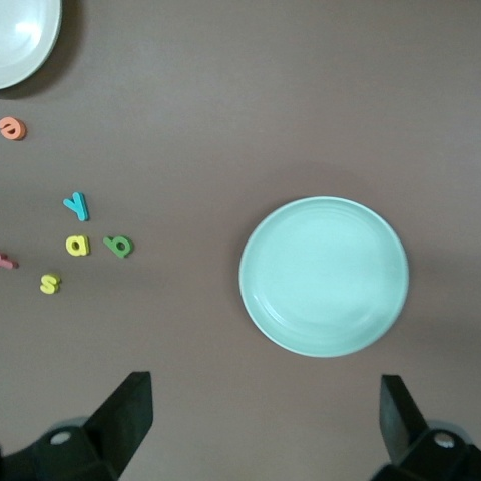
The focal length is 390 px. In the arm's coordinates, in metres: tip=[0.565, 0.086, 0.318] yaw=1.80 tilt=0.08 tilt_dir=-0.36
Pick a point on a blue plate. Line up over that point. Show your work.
Blue plate: at (325, 266)
Where the gripper would land: (295, 243)
Offset right in the image ~ 0.036 m
Offset up in the image ~ -0.029 m
Image right, in the arm's axes = (cos(yaw), sin(yaw)) = (cos(1.80), sin(1.80)) = (-0.227, 0.974)
Image up, in the arm's axes = (-sin(yaw), cos(yaw)) = (-0.974, -0.227)
Move = offset right * image right + offset up * image up = 0.036 * (-0.227, 0.974) + (-0.029) * (-0.974, -0.227) = (0.020, 0.042) m
New position = tip + move = (0.565, 0.086) + (0.020, 0.042) = (0.585, 0.128) m
Distance to move = sqrt(0.020**2 + 0.042**2) = 0.047 m
Lined up before the move (within 0.02 m)? 0.047 >= 0.02, so no
